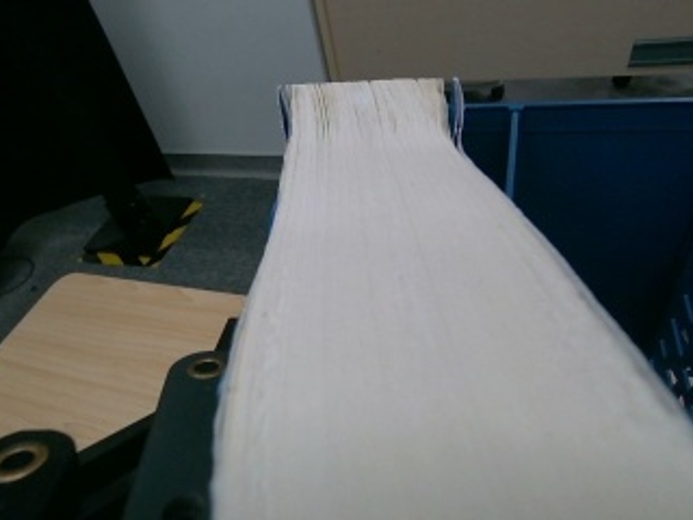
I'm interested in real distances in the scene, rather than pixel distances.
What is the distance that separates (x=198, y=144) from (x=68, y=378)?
1390 mm

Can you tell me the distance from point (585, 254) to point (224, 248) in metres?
1.365

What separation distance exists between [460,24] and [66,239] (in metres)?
1.489

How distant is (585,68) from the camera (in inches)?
48.20

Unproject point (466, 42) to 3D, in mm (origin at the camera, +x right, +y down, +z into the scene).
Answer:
(317, -575, 1246)

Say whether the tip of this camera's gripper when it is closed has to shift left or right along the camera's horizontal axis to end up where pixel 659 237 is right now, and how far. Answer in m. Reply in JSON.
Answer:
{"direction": "right", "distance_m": 0.140}

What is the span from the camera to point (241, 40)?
138.2 cm

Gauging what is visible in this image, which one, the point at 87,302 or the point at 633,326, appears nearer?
the point at 633,326

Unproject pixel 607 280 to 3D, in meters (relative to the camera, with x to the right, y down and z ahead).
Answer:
(0.137, 0.011, 0.250)

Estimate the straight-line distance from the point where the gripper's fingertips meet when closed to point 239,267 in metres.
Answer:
1.362

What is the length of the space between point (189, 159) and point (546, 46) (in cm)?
127.8

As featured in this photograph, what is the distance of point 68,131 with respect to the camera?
1350 mm

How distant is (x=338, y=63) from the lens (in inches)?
54.44

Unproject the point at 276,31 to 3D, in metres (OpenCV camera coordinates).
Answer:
(-0.202, -0.655, 1.337)

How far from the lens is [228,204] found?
166.8 centimetres

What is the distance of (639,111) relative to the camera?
18.6cm

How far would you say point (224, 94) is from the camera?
153.8 centimetres

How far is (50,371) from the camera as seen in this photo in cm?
49.5

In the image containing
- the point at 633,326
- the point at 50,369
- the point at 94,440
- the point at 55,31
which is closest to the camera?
the point at 633,326

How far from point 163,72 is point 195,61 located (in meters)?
0.137

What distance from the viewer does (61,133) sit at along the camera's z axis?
4.484 feet

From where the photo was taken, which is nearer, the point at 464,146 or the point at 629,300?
the point at 464,146

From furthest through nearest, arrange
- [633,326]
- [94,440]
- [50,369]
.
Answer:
1. [50,369]
2. [94,440]
3. [633,326]

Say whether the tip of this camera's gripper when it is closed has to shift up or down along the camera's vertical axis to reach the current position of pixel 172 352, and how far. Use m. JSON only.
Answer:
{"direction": "down", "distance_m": 0.090}

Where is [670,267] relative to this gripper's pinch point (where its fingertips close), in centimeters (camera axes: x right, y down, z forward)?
(15.1, -0.3, 11.7)

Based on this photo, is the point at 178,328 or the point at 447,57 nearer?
the point at 178,328

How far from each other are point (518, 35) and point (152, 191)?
1377mm
